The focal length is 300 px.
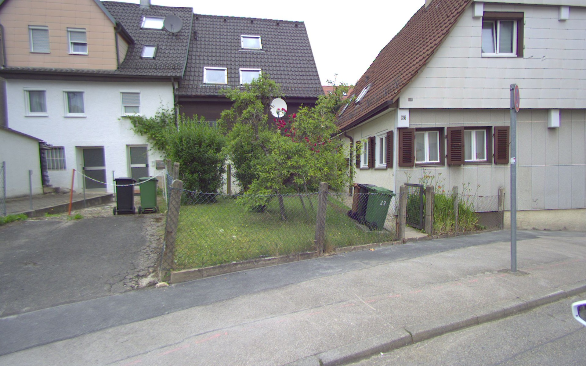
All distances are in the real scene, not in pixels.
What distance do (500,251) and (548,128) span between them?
210 inches

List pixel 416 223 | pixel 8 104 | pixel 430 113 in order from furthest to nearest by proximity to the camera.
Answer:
pixel 8 104 → pixel 430 113 → pixel 416 223

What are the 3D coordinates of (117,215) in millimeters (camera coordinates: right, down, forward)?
(-3984, 656, 6750)

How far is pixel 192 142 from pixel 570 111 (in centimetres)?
1123

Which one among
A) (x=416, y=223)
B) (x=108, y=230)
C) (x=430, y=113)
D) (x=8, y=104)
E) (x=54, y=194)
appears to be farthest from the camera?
(x=8, y=104)

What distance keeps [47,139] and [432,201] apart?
51.1 ft

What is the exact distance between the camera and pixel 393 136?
858 cm

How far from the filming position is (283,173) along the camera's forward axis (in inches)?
233

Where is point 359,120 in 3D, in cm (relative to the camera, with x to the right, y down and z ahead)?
(236, -230, 1112)

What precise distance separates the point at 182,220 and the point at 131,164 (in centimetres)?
952

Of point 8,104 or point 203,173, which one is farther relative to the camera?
point 8,104

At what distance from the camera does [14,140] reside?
10108mm

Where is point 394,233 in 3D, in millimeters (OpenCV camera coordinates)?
(2186, 1013, 6607)

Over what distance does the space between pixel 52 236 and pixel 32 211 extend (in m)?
3.05

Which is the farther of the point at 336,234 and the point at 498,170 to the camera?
the point at 498,170

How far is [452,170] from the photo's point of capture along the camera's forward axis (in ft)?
28.7

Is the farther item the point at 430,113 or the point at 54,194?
the point at 54,194

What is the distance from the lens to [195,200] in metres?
9.39

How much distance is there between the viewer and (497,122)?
879 centimetres

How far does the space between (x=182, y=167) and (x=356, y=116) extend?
609 centimetres

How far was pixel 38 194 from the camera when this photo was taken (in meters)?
9.74

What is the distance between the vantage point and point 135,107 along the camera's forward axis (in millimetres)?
13966

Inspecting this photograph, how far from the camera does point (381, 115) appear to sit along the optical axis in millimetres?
9522
